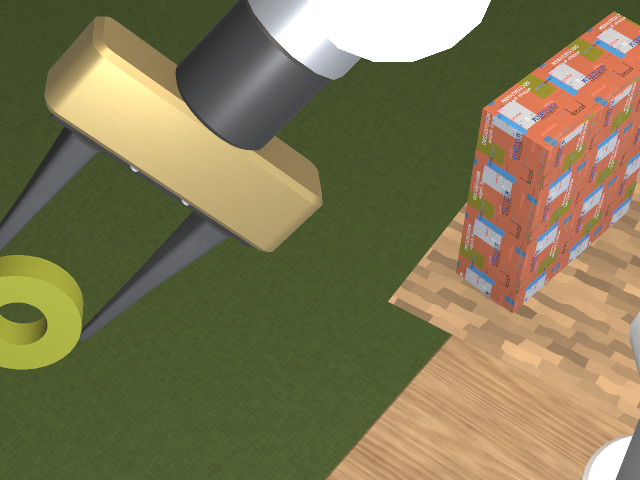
- Out of pixel <429, 37> and the box near <554, 164>, which one is the farther away? Reply in plain English.
- The more distant is the box near <554, 164>.
- Which of pixel <203, 363> or pixel <43, 74> is the shorter distance from the camera? Reply in plain English.
- Pixel <203, 363> is closest.
- Is pixel <455, 125> nearer the camera than pixel <165, 400>, or is it the reverse? Reply in plain English.
- Pixel <165, 400> sits closer.
